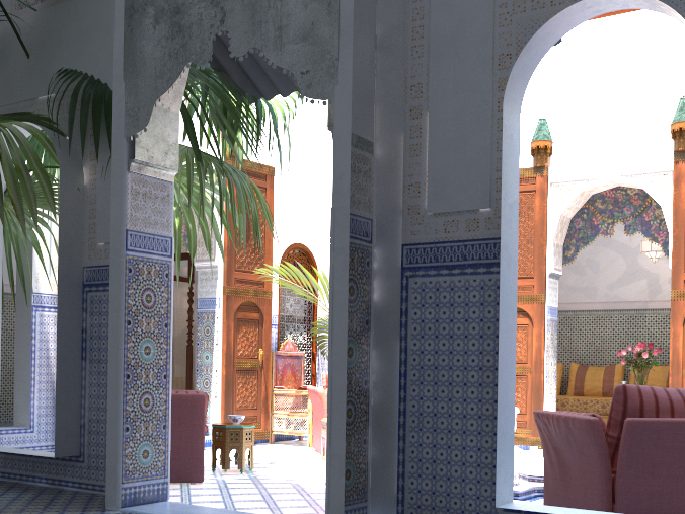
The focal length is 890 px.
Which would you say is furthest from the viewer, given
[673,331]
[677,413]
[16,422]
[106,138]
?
[673,331]

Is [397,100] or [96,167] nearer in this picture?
[397,100]

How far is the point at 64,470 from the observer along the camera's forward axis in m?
4.36

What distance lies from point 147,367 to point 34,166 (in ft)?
4.11

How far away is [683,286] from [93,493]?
16.5ft

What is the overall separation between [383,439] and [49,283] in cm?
369

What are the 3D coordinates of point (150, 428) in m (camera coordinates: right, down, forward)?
(-0.85, 0.76, 3.89)

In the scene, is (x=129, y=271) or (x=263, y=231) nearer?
(x=129, y=271)

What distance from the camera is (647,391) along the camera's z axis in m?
3.51

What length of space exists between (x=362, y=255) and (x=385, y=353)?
1.26 ft

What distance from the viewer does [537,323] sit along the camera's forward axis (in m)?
7.84

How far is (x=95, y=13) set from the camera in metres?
4.53

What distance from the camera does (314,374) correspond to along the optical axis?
28.9ft

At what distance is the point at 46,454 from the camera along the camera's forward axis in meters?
4.31

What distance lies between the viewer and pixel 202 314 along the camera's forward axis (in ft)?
25.6

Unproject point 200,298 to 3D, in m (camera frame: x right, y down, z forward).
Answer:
(-1.25, 0.37, 7.84)

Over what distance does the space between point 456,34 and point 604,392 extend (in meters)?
6.99

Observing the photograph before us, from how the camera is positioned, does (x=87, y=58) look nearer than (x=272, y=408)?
Yes

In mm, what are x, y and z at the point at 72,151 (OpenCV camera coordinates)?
(-1330, -511, 4486)

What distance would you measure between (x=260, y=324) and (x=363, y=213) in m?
4.70

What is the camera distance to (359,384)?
3.35 metres

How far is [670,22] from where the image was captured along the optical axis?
7.60 metres

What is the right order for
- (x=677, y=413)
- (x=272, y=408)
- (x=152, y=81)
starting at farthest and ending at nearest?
(x=272, y=408) → (x=152, y=81) → (x=677, y=413)
